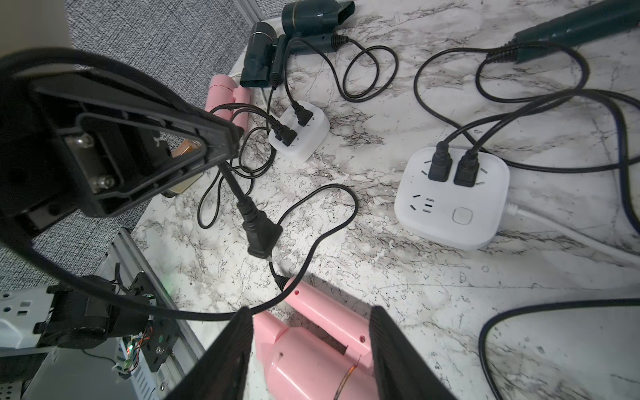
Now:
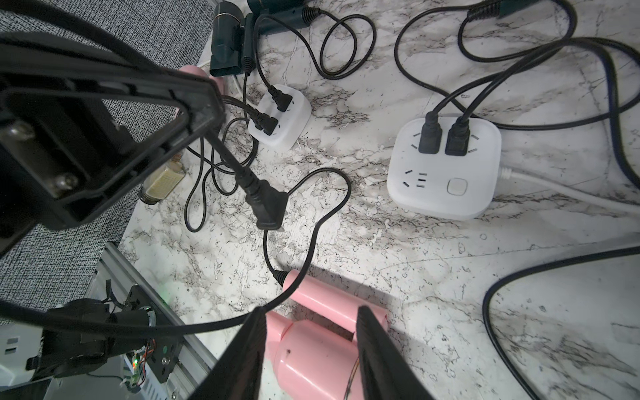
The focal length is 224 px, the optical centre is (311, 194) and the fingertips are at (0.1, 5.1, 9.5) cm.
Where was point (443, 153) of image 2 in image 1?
[452, 182]
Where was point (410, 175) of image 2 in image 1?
[418, 199]
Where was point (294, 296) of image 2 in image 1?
[292, 303]
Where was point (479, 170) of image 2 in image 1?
[485, 203]
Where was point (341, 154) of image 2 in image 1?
[354, 172]
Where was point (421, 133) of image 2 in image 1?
[432, 161]
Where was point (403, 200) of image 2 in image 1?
[408, 223]
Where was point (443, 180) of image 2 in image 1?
[449, 208]
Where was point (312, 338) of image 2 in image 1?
[306, 345]
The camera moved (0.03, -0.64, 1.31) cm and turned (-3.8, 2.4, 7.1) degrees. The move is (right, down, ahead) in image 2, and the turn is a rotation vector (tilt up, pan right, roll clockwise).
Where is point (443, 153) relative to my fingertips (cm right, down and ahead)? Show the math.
In image 1: (452, 182)
Lens distortion: small
With the camera's turn undone = (452, 182) rotated by (3.8, -2.4, -7.1) degrees = (437, 151)
Disparity in x = 437 - 443 = -6 px, too small to triangulate
Depth ≈ 23.6 cm
Right of the camera ≈ 13.9 cm
Down from the camera ≈ -4.0 cm
From the fingertips = (right, down, depth) - fingertips = (13.9, -4.0, 23.6) - (0.1, 5.1, 9.5) = (13.8, -9.1, 14.1) cm
Would the fingertips close on that exact spot? no
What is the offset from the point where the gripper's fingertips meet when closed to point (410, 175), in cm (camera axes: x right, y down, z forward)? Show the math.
In image 1: (418, 199)
Lens distortion: small
With the camera's turn undone = (418, 199) rotated by (3.8, -2.4, -7.1) degrees = (406, 172)
Disparity in x = 406 - 410 = -4 px, too small to triangulate
Depth ≈ 24.6 cm
Right of the camera = (x - centre x) · depth / focal length = (410 - 311) · 24.6 / 224 = 10.9 cm
Down from the camera = (y - centre y) · depth / focal length = (175 - 194) · 24.6 / 224 = -2.1 cm
From the fingertips = (right, down, depth) - fingertips = (10.9, -2.1, 24.6) - (0.1, 5.1, 9.5) = (10.8, -7.2, 15.1) cm
Would the fingertips close on that exact spot? no
